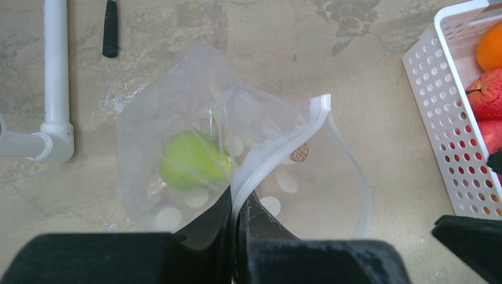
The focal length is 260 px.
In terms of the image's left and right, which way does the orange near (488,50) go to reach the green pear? left
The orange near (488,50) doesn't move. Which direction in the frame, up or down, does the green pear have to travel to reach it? up
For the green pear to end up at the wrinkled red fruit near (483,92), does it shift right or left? right
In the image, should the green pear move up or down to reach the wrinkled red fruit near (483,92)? up
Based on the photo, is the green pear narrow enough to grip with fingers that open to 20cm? yes
